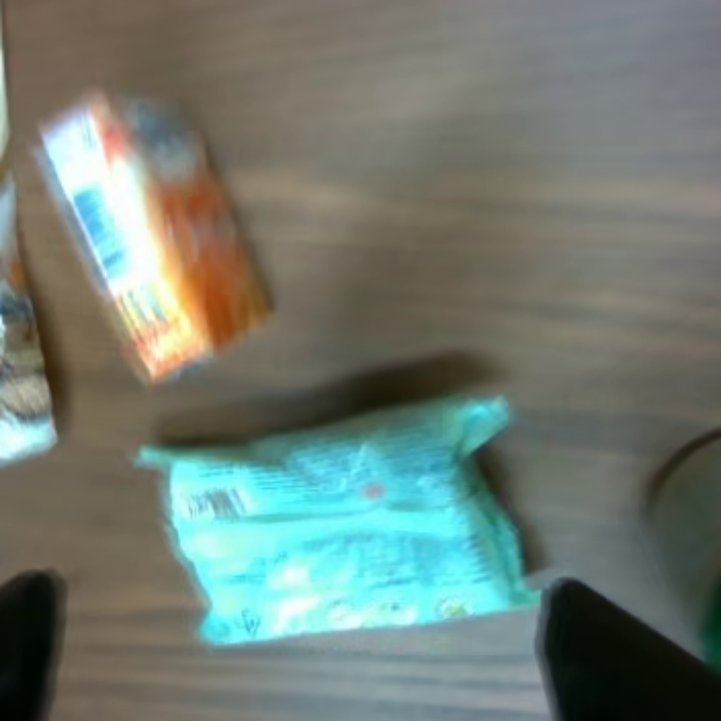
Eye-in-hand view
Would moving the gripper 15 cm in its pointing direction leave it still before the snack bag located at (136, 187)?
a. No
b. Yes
a
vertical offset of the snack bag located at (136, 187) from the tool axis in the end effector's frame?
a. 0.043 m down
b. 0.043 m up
b
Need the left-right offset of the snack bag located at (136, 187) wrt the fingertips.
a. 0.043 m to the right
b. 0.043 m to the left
b
